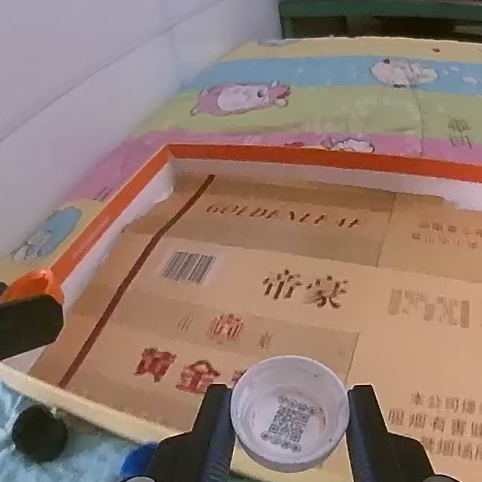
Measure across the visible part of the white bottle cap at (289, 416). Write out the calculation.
Actual size ≈ 3.1 cm
Edge pixels: (289, 355), (289, 473)
Size in pixels = 473 - 355 = 118 px
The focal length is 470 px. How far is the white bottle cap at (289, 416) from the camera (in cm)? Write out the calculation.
Depth = focal length * actual size / size in pixels = 470 * 3.1 / 118 = 12.3 cm
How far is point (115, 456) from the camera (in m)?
0.203
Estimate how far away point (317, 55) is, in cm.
62.1
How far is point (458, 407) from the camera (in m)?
0.206
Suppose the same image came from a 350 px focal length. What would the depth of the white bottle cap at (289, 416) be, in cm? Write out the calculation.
Depth = focal length * actual size / size in pixels = 350 * 3.1 / 118 = 9.2 cm
